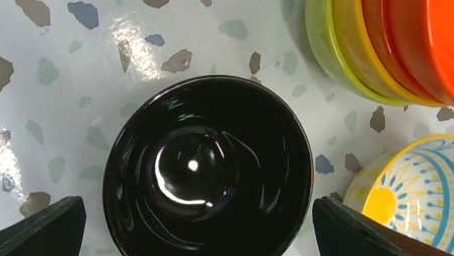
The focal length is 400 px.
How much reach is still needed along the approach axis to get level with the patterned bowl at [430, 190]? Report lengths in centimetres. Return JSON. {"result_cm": 9.5}
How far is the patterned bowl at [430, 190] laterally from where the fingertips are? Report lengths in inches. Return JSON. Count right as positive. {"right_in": 7.0}
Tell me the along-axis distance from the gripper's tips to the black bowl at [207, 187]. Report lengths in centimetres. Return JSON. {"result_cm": 6.3}
